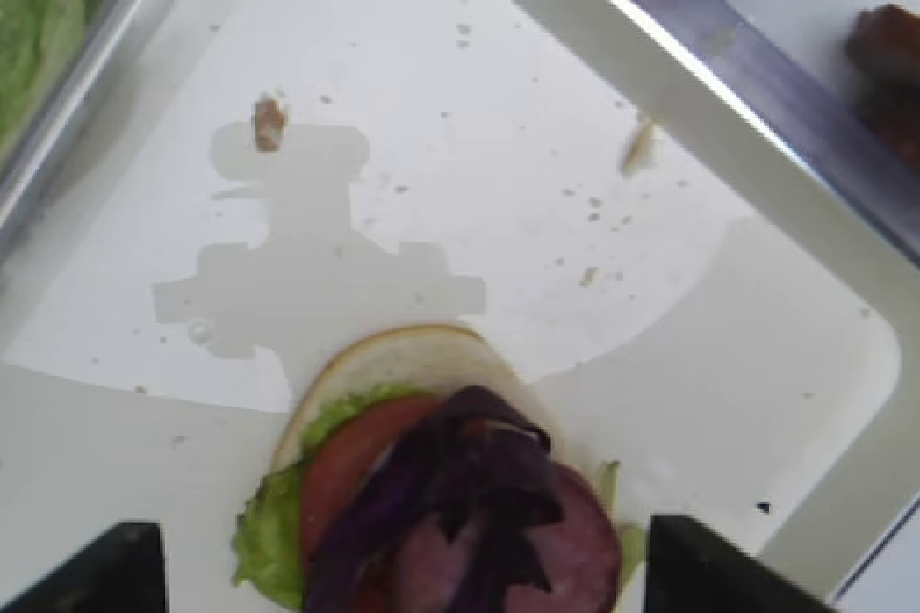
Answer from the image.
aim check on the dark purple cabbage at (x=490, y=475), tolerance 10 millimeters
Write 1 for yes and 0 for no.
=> 0
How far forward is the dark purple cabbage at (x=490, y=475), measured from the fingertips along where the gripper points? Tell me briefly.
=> Approximately 65 millimeters.
